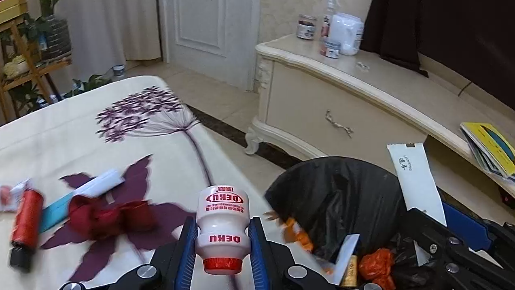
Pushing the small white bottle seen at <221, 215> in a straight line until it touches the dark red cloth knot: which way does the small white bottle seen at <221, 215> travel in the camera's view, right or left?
left
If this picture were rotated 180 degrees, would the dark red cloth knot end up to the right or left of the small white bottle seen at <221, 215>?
right
